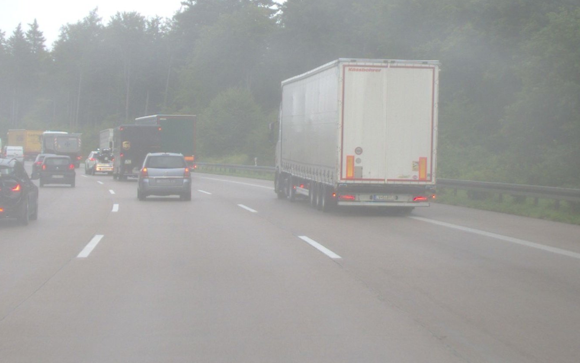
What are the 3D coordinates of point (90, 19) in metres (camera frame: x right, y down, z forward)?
(-3.85, -3.11, 28.55)

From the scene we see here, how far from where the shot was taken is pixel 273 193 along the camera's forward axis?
120 feet

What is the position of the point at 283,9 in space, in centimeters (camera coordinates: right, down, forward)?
(-17, -421, 3667)

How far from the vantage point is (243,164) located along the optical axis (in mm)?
36587

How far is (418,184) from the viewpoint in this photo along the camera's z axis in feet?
120

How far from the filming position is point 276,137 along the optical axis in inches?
1444

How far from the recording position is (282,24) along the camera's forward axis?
36.5 meters

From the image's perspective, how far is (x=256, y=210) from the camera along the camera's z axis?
3663 cm

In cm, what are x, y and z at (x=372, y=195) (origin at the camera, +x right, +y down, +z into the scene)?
(205, 34, 3679)

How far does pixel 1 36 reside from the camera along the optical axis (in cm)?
2828

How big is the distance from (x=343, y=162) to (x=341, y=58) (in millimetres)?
2536

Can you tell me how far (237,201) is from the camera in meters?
36.6

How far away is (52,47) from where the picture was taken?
93.2 ft

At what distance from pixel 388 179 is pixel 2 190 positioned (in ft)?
37.6

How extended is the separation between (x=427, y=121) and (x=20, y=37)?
12014 mm
